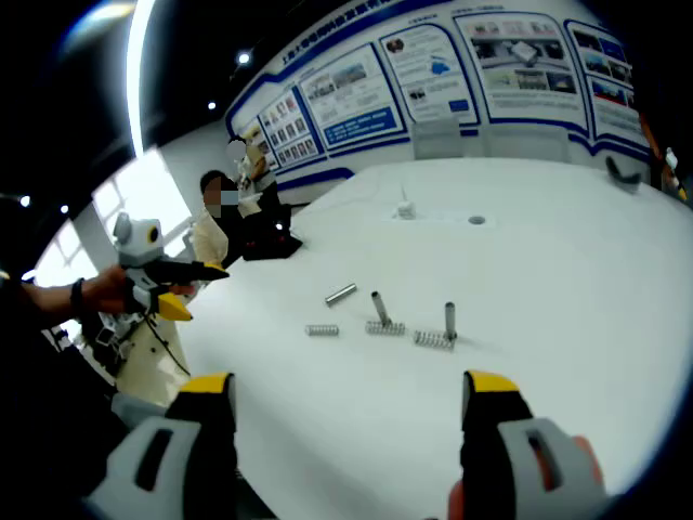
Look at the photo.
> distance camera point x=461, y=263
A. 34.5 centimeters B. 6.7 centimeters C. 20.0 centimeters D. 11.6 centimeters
A. 34.5 centimeters
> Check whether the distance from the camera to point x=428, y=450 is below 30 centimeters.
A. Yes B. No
A. Yes
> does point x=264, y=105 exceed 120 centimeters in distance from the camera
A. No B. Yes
B. Yes
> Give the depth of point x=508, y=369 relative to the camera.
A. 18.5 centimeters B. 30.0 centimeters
A. 18.5 centimeters
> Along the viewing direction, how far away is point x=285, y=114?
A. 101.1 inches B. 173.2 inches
A. 101.1 inches
